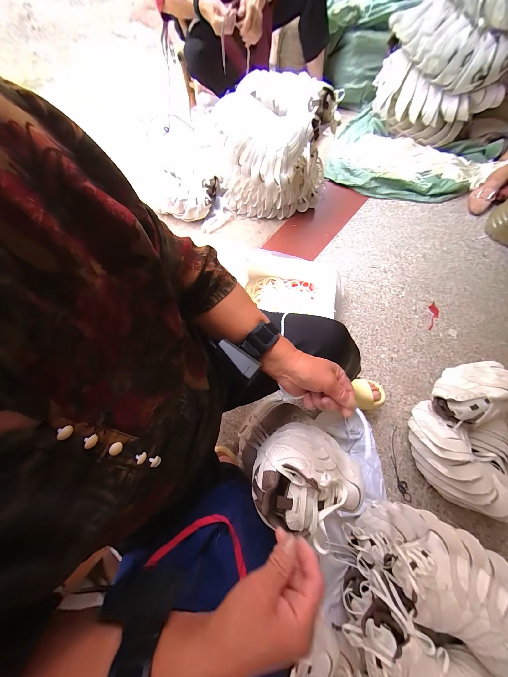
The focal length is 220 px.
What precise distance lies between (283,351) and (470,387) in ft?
2.283

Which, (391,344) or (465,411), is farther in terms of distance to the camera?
(391,344)

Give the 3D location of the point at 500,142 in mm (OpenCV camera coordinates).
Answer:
(1049, -833, 937)

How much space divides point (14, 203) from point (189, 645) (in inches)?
14.23

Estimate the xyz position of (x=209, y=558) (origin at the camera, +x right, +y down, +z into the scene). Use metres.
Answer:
(-0.066, 0.324, 0.323)

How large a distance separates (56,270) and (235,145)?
3.234 feet

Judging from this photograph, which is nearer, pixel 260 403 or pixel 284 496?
pixel 284 496

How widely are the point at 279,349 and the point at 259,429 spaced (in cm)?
27.2

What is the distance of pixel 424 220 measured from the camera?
0.993 metres

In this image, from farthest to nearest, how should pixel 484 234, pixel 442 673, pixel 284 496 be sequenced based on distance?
pixel 484 234 > pixel 442 673 > pixel 284 496

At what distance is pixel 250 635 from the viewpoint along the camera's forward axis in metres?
0.181

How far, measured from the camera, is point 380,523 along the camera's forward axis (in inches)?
25.50

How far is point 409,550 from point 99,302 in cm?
84.8

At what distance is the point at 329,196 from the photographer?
1.063 meters

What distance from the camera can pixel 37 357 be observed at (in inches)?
5.76

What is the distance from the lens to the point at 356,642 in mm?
520

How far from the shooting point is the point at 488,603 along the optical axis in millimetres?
467

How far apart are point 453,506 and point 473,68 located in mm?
1521

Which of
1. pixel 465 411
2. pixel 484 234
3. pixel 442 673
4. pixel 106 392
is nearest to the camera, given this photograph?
pixel 106 392

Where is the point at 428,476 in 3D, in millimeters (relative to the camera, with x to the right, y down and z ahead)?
(557, 440, 703)

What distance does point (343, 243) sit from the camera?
98.2 cm

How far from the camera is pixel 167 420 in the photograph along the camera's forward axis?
9.64 inches

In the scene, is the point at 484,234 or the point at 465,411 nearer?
the point at 465,411
